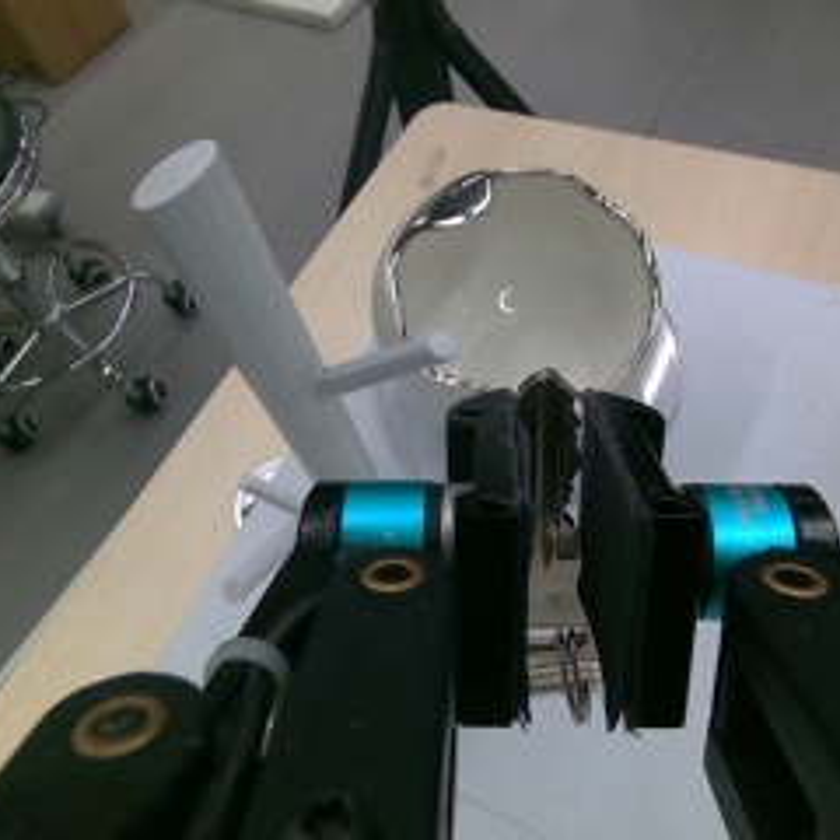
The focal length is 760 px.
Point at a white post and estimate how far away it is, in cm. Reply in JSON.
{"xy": [190, 201], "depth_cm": 14.4}
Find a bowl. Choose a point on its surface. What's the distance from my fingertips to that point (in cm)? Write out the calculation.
Where the fingertips would meet: at (540, 470), depth ~ 11.4 cm
Bowl: at (519, 260), depth ~ 38.7 cm
Ahead = object depth - fingertip depth = 38.7 - 11.4 = 27.3 cm
Right of the fingertips ~ 1.2 cm
Down from the fingertips ~ -8.9 cm
Total distance = sqrt(ahead**2 + right**2 + down**2) = sqrt(27.3**2 + 1.2**2 + (-8.9)**2) = 28.7 cm
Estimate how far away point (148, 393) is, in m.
1.227
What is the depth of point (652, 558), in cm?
7.8
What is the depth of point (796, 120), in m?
1.454
